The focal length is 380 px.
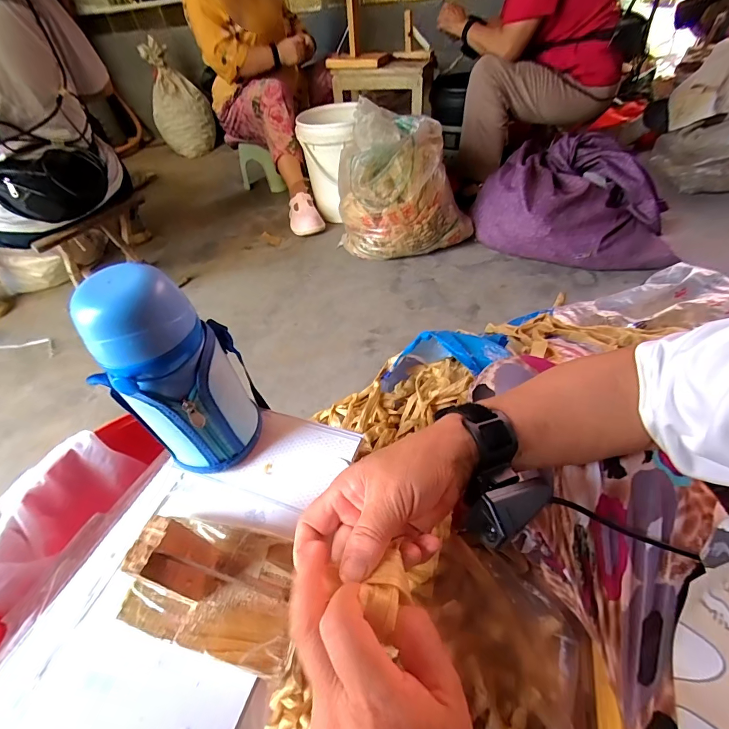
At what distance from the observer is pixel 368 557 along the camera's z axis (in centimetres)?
21.9

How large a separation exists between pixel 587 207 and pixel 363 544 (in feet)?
4.286

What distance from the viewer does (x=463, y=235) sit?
4.282 ft

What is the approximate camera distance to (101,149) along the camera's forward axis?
1042 millimetres

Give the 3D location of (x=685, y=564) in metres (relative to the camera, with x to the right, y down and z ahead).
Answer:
(0.262, 0.163, 0.311)

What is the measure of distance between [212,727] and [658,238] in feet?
5.089

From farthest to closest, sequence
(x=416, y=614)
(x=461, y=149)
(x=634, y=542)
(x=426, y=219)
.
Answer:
(x=461, y=149)
(x=426, y=219)
(x=634, y=542)
(x=416, y=614)

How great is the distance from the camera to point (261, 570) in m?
0.304

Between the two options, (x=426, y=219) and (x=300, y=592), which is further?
(x=426, y=219)

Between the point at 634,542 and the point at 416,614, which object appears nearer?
the point at 416,614

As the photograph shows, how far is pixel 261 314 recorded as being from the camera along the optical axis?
1186 mm

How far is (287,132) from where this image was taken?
142.0 centimetres

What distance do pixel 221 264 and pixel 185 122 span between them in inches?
57.59

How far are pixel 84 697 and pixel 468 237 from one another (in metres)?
1.378

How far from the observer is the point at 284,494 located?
1.204ft

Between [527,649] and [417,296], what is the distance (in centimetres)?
89.5

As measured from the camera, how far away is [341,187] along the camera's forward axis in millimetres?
1243

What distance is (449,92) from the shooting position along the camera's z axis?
149.8cm

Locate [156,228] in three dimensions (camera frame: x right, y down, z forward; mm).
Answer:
(-901, -591, 1653)

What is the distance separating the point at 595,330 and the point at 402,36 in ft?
4.340

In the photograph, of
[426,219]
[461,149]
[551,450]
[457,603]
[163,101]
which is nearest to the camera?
[551,450]

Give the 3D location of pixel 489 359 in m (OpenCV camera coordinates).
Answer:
(0.212, -0.008, 0.644)

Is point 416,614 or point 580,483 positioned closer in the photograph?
point 416,614
